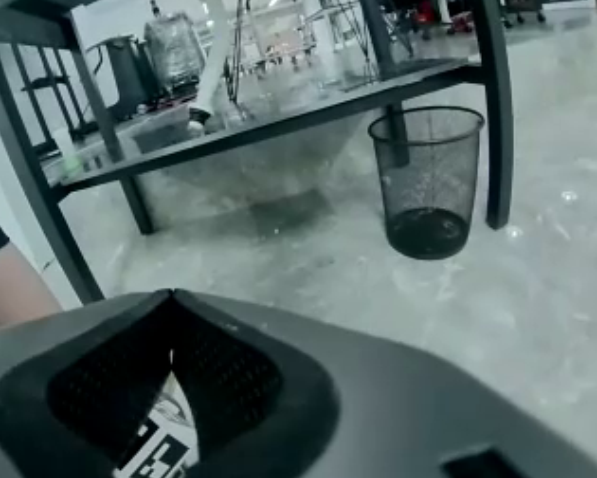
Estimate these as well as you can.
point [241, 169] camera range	93.3 centimetres
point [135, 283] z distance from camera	71.7 centimetres
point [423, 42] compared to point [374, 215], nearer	point [374, 215]
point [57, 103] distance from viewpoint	169.8 centimetres
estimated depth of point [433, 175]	55.2 centimetres
